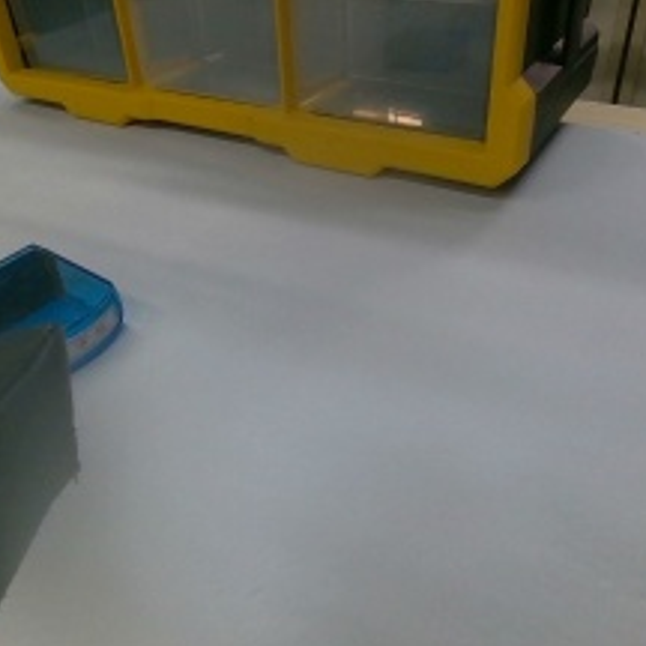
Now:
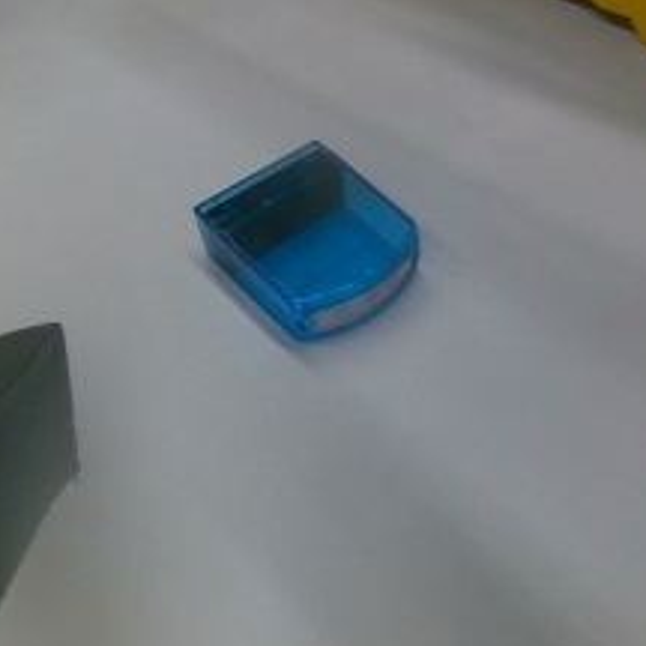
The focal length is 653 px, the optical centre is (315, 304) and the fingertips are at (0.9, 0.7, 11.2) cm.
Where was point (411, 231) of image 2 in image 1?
[109, 290]
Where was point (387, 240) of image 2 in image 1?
[91, 299]
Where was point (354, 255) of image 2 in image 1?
[67, 320]
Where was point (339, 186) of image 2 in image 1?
[52, 272]
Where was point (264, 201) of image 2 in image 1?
out of view
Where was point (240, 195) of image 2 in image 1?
out of view
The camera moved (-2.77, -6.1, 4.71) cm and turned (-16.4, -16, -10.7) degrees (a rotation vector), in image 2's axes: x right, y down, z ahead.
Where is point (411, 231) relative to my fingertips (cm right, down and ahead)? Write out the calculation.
Match in image 1: (109, 290)
Lens distortion: small
Without the rotation = (109, 290) rotated by (16.4, 16, 10.7) degrees = (316, 79)
Parallax in y = 79 - 231 = -152 px
Pixels from centre = 79 - 304 = -225 px
Depth = (focal length · move down - pixels from centre · move ahead) / parallax = (653 · (-6.1) - (-225) · 4.71) / (-152) = (-3983.3 - (-1059.75)) / (-152) = -2923.55 / (-152) = 19.2 cm
Right of the camera = (x - centre x) · depth / focal length = (411 - 315) · 19.2 / 653 = 2.8 cm
Down from the camera = (y - centre y) · depth / focal length = (231 - 304) · 19.2 / 653 = -2.1 cm
Offset = (right, down, depth) - fingertips = (2.8, -2.1, 19.2) - (0.9, 0.7, 11.2) = (1.9, -2.8, 8.0) cm
Would the fingertips close on that exact spot? no
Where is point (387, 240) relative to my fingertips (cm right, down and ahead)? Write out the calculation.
Match in image 1: (91, 299)
Lens distortion: small
Without the rotation = (91, 299) rotated by (16.4, 16, 10.7) degrees = (298, 86)
Parallax in y = 86 - 240 = -154 px
Pixels from centre = 86 - 304 = -218 px
Depth = (focal length · move down - pixels from centre · move ahead) / parallax = (653 · (-6.1) - (-218) · 4.71) / (-154) = (-3983.3 - (-1026.78)) / (-154) = -2956.52 / (-154) = 19.2 cm
Right of the camera = (x - centre x) · depth / focal length = (387 - 315) · 19.2 / 653 = 2.1 cm
Down from the camera = (y - centre y) · depth / focal length = (240 - 304) · 19.2 / 653 = -1.9 cm
Offset = (right, down, depth) - fingertips = (2.1, -1.9, 19.2) - (0.9, 0.7, 11.2) = (1.2, -2.6, 8.0) cm
Would the fingertips close on that exact spot? no
